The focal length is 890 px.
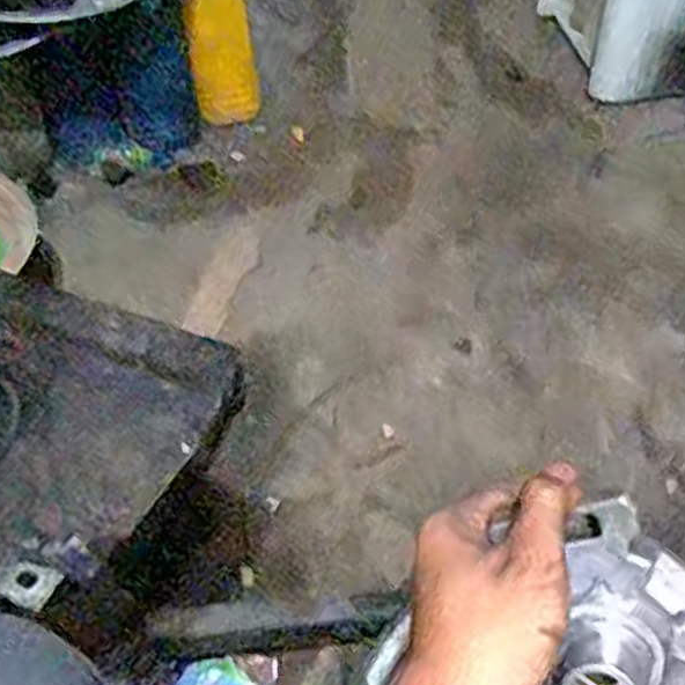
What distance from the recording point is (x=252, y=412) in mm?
975

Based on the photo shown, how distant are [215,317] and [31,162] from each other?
1.216ft

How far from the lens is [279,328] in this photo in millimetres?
1058

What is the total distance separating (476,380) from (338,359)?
16.1 centimetres

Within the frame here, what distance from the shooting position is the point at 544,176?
125.8 centimetres

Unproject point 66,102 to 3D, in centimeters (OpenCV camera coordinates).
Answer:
(-36.1, -31.4, 117.1)

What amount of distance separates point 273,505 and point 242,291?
0.290m

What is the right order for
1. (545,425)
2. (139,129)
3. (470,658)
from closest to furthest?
(470,658) → (545,425) → (139,129)

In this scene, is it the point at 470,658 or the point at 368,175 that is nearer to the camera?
the point at 470,658

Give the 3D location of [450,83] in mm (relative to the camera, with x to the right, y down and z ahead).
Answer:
(170, -406, 1396)

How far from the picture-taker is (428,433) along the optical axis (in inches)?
38.42

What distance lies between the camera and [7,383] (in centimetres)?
52.0

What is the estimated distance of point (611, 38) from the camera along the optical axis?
1247 mm

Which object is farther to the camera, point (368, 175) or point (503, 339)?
point (368, 175)

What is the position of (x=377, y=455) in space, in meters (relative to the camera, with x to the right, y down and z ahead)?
(0.039, 0.123, 0.965)

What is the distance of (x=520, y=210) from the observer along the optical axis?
1.212m

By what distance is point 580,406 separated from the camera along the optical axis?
99.5 centimetres

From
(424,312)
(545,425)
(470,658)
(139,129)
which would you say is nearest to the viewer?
(470,658)

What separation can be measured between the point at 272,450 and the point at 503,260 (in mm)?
404

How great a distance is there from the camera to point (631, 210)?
1.206 m

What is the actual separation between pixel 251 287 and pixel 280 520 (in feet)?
1.021

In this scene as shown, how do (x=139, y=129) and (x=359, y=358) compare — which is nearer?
(x=359, y=358)

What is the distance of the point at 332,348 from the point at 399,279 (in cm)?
14.8
